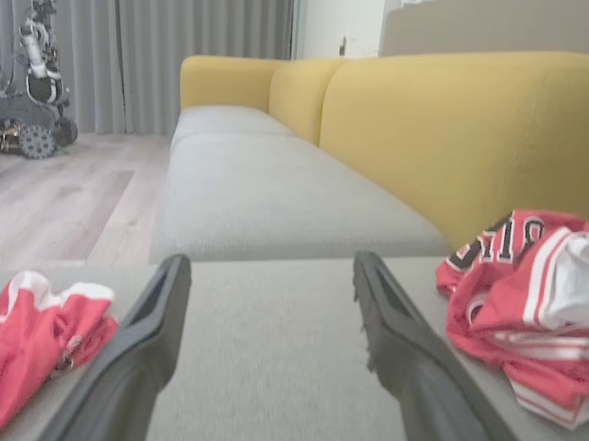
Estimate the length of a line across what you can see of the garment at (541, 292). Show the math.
Physical size: about 19.5 cm
Edge pixels: (516, 210), (581, 423)
Apparent size = sqrt((581 - 516)^2 + (423 - 210)^2) = 223 px
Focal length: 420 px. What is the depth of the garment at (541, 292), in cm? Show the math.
Distance = focal length * physical size / apparent size = 420 * 19.5 / 223 = 36.7 cm
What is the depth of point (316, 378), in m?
0.337
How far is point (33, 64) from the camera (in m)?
2.492
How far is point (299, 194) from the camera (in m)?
0.876
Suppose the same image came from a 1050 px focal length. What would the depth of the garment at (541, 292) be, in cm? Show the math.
Distance = focal length * physical size / apparent size = 1050 * 19.5 / 223 = 91.8 cm
